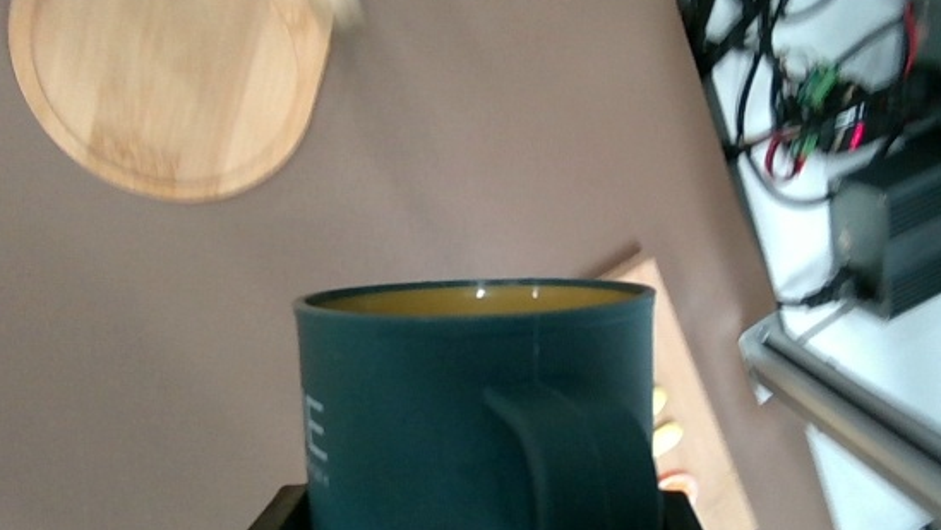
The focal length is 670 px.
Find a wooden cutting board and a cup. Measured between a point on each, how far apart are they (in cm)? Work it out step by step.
Wooden cutting board: pixel (170, 40), depth ≈ 32.7 cm
Cup: pixel (479, 412), depth ≈ 9.9 cm
Offset across the image ≈ 21.9 cm
Depth offset = 32.7 − 9.9 = 22.8 cm
Distance = √(offset across the image² + depth offset²) = √(21.9² + 22.8²) = 31.6 cm
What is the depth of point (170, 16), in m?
0.32
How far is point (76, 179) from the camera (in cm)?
34.2
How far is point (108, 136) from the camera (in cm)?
33.3
